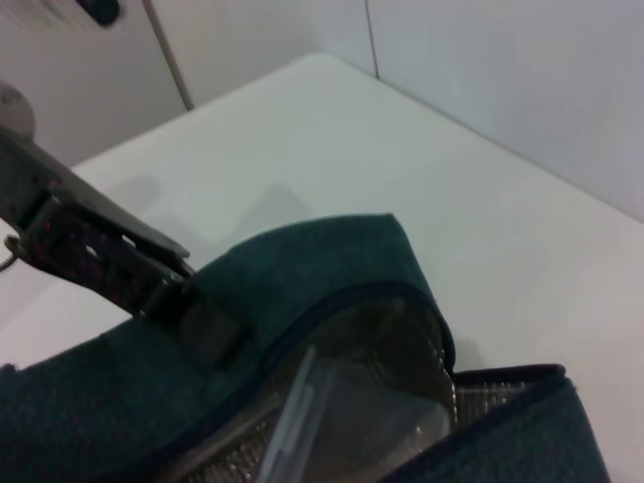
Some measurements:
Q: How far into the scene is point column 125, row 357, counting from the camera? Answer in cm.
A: 21.8 cm.
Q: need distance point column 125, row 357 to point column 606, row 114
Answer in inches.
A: 13.6 in.
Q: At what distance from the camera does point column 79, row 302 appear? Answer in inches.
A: 20.6 in.
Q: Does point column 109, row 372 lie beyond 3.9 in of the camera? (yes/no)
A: Yes.
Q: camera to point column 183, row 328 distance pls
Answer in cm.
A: 21.8 cm.
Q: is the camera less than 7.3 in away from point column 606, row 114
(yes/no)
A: No.
